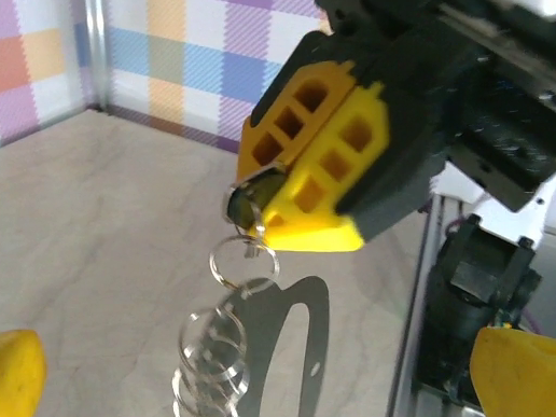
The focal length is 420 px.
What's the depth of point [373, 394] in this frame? About 0.425 m from the camera.
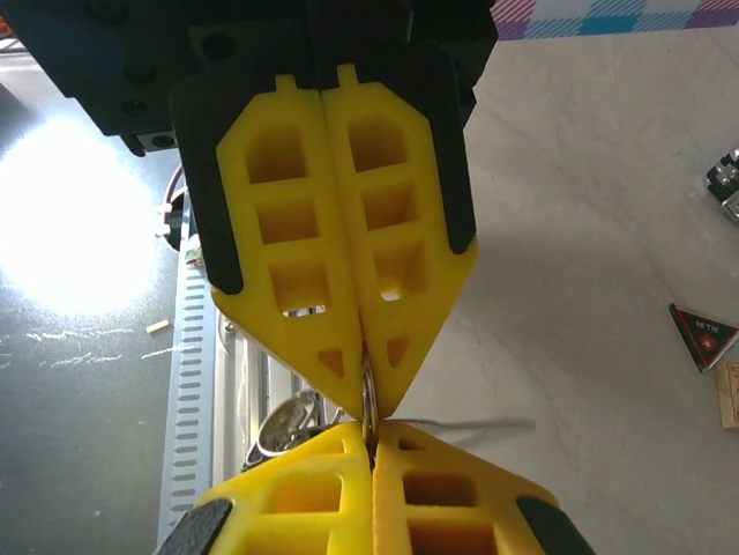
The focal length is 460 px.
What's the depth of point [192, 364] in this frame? About 0.416 m from the camera.
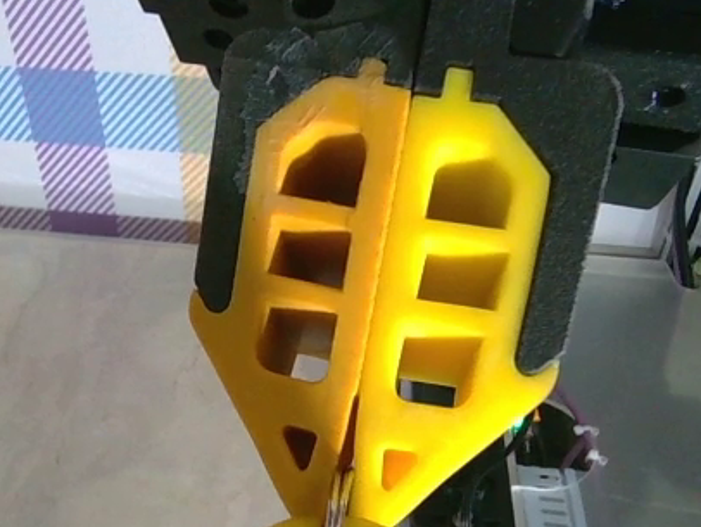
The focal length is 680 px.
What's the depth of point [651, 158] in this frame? About 0.131 m from the camera.
